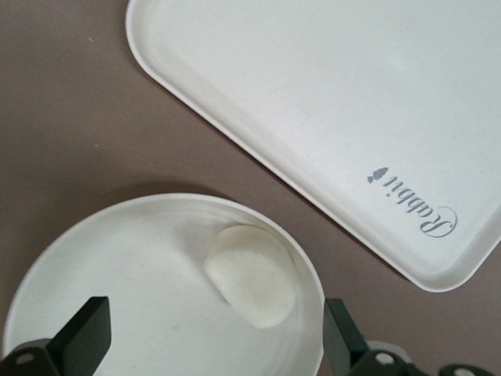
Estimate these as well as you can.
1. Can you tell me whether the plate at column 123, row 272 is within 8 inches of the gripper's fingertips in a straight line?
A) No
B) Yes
B
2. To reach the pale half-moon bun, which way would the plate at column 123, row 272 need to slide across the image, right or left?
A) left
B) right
B
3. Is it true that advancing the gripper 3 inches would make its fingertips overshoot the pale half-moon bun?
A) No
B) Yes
B
